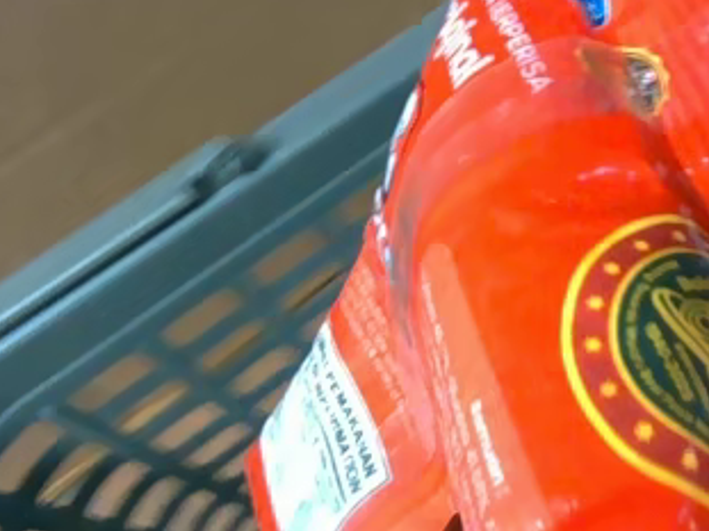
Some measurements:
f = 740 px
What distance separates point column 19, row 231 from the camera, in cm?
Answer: 42.2 centimeters
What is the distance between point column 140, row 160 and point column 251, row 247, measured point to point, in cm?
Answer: 17.6 centimeters
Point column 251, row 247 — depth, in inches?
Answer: 10.6 inches
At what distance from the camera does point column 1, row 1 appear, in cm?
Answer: 35.2 centimeters
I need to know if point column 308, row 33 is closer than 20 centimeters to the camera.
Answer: Nope
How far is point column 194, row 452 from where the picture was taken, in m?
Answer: 0.327 meters
